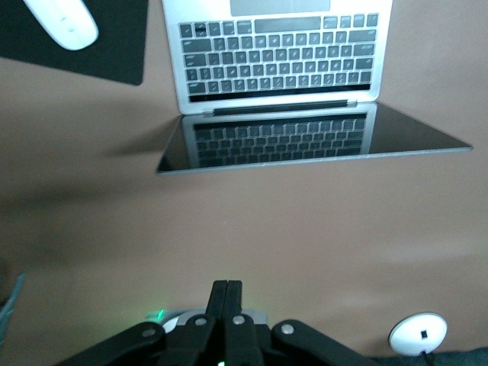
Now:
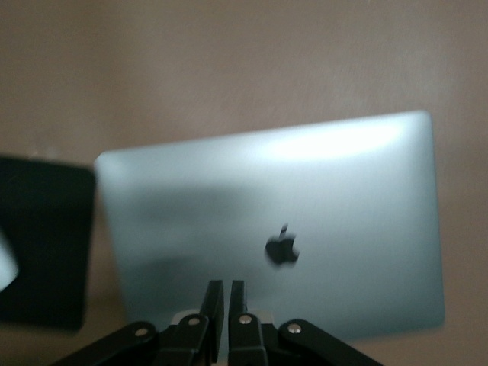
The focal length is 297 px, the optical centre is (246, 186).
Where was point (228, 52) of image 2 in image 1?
out of view
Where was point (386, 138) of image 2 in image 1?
out of view
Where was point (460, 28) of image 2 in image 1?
out of view
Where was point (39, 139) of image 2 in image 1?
out of view
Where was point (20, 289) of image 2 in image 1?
[99, 49]
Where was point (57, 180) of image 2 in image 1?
out of view
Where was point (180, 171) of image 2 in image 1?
out of view
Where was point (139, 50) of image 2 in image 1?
out of view
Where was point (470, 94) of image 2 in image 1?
out of view
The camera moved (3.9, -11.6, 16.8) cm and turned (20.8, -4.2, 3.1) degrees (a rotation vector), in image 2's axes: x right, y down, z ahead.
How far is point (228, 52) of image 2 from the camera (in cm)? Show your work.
Match in image 1: out of view, so can't triangulate
Depth by eye ≈ 26.1 cm
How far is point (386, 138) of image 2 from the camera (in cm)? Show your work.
Match in image 1: out of view, so can't triangulate
Depth by eye ≈ 26.8 cm
